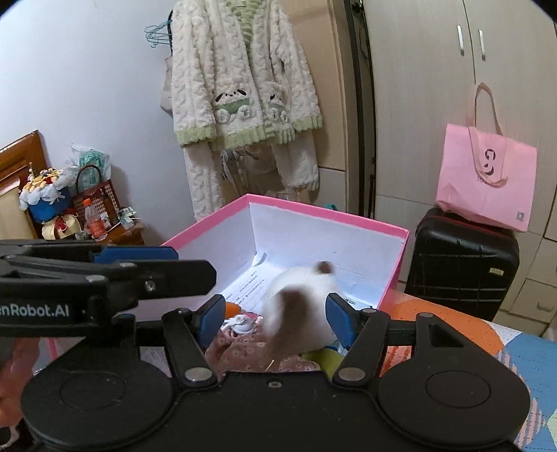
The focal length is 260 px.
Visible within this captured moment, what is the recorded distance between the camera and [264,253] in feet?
1.189

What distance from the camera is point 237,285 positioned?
341mm

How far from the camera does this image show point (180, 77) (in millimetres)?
628

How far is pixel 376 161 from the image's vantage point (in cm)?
84.7

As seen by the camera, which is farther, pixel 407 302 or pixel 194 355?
pixel 407 302

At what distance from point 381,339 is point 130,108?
1.389 m

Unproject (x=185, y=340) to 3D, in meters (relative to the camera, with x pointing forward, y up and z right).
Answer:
(0.075, -0.031, -0.028)

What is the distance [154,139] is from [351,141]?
38.16 inches

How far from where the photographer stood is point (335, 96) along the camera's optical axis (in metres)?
0.900

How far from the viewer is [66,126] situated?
2.673 ft

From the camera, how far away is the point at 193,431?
3.8 cm

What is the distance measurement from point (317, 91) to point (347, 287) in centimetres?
93.0

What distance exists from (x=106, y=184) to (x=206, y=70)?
0.694 metres

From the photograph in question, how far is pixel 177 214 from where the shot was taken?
4.646 ft

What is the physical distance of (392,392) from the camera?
0.148 ft

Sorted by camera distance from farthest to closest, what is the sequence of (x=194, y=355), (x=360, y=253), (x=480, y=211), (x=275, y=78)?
1. (x=275, y=78)
2. (x=480, y=211)
3. (x=360, y=253)
4. (x=194, y=355)

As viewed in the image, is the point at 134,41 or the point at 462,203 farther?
the point at 134,41

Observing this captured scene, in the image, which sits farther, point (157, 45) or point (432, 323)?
point (157, 45)

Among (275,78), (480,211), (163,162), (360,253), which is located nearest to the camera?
(360,253)

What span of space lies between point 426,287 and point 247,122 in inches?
30.40

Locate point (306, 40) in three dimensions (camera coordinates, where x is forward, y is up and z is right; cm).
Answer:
(81.4, 82.0, 13.3)

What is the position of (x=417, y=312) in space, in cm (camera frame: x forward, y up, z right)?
(26.7, -8.3, 17.0)

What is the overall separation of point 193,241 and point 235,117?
0.624 m
